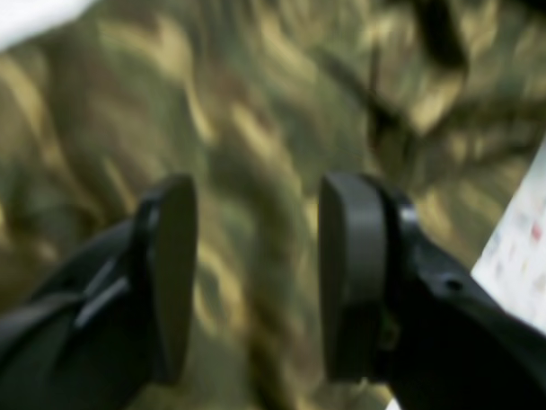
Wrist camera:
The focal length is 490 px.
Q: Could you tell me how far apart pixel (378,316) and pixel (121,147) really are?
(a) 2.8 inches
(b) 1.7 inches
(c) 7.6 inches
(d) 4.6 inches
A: d
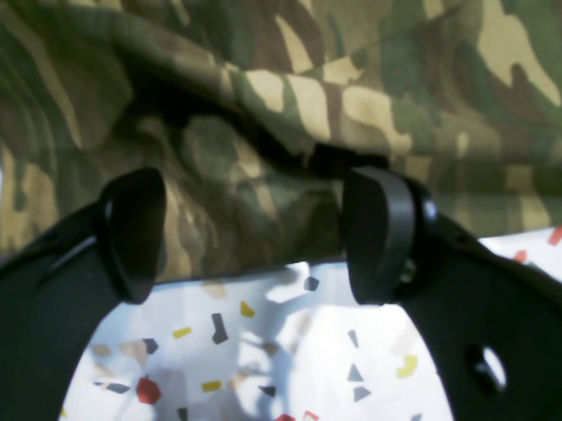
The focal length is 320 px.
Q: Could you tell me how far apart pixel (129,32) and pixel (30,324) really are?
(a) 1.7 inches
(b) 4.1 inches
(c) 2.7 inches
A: b
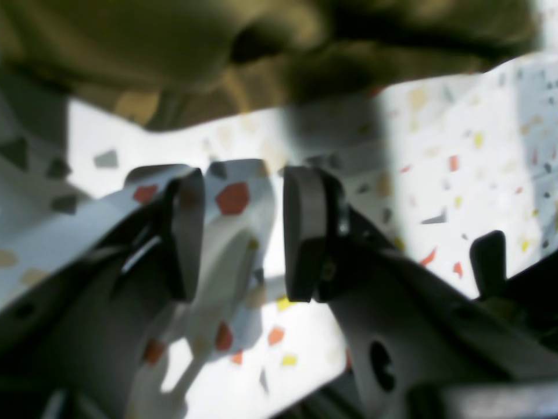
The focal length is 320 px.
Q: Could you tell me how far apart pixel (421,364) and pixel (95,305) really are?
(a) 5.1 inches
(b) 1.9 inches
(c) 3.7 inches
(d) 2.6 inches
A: d
